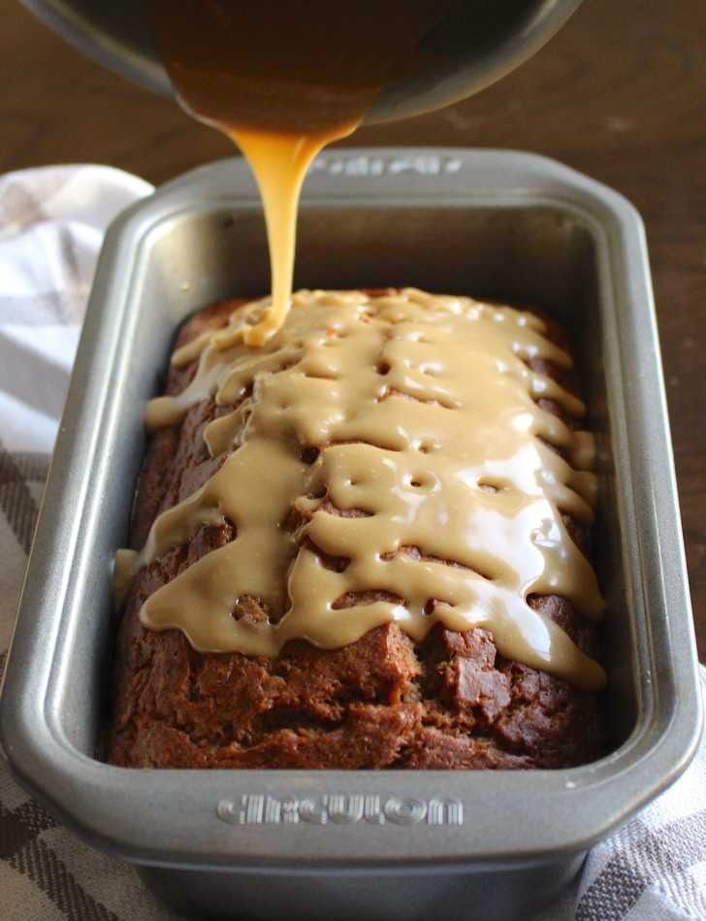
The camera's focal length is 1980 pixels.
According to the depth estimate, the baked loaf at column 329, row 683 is 50 centimetres from the camera.
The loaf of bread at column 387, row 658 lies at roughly 50 centimetres from the camera.
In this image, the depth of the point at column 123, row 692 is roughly 53 centimetres.
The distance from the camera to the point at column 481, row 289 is 65 centimetres.
